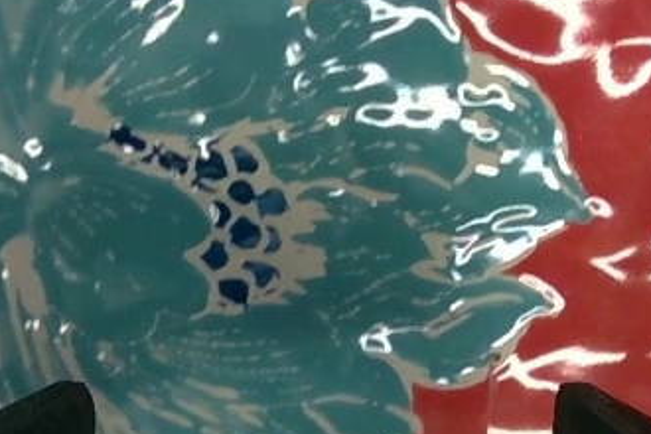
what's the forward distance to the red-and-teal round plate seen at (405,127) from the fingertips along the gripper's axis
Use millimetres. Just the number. 52
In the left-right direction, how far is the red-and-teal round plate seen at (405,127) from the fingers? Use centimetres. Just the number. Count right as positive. 1.7
